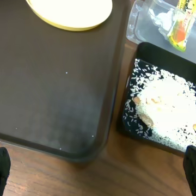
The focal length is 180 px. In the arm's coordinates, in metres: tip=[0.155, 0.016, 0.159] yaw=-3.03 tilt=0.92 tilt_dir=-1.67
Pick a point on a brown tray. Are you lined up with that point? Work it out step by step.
Brown tray: at (29, 98)
Where the gripper would land, going straight down: (61, 175)
Gap right in the picture ≈ -0.058 m
Gap up in the picture ≈ 0.109 m
Picture right, in the arm's axes = (cos(yaw), sin(yaw)) = (cos(-3.03), sin(-3.03)) = (-0.994, -0.111)
Picture up, in the arm's axes = (-sin(yaw), cos(yaw)) = (0.111, -0.994)
Move = gap right × picture right + gap up × picture up = -0.058 × (-0.994, -0.111) + 0.109 × (0.111, -0.994) = (0.070, -0.102) m
Target = tip + move = (0.155, 0.016) + (0.070, -0.102) = (0.225, -0.086) m
Length of the move = √(0.070² + (-0.102)²) = 0.124 m
Lined up (within 0.02 m)? 0.124 ≥ 0.02, so no
